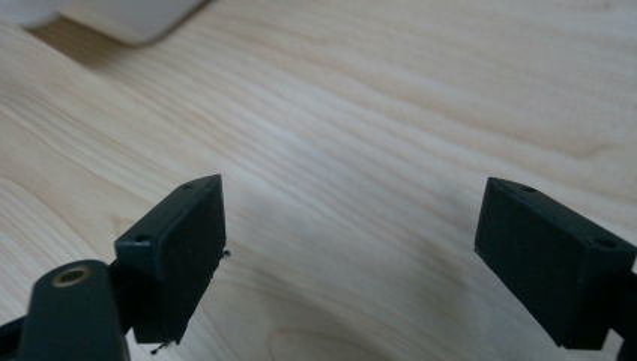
In this photo, of the point at (316, 309) and the point at (576, 269), the one closer to the camera is the point at (576, 269).
From the viewpoint, the point at (555, 42) is farther than the point at (233, 212) by approximately 3.6 cm.
Looking at the point at (17, 137) and the point at (21, 286), what sits nearer the lens is the point at (21, 286).
The point at (287, 130) is at a depth of 14.6 cm.
